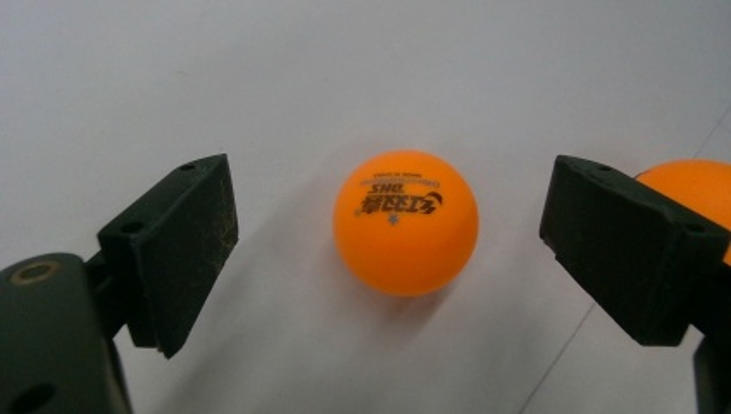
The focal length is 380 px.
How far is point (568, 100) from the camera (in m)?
0.152
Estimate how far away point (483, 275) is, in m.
0.122
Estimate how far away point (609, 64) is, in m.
0.162
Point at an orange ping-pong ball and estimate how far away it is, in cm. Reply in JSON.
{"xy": [406, 223], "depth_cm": 8.5}
